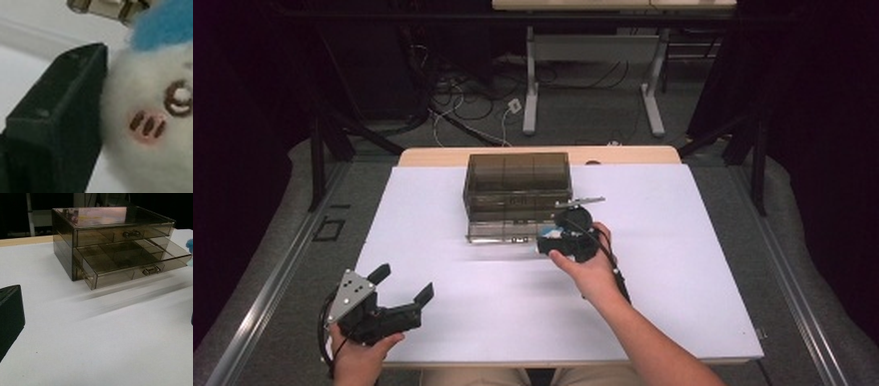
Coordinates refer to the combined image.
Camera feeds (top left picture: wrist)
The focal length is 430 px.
Operator: What distance is the surface at (178,10) from the camera at? Measure in m. Round it.
Robot: Roughly 0.08 m.
Operator: Tell me the distance from the viewpoint to the surface at (184,50). Measure in m. Round it.
Robot: Roughly 0.08 m.
Operator: How far into the scene is the surface at (176,117), counting from the camera? Measure in m. Round it.
Robot: Roughly 0.08 m.
Operator: What is the distance between the camera and the surface at (32,14)? Measure in m. Round it.
Robot: Roughly 0.25 m.
Operator: please estimate depth for the surface at (32,111)
Measure in m. Round it.
Robot: Roughly 0.07 m.
Operator: Quick one: depth of the surface at (146,4)? Measure in m. Round it.
Robot: Roughly 0.17 m.
Operator: Depth of the surface at (56,109) from the viewer? Measure in m. Round it.
Robot: Roughly 0.07 m.
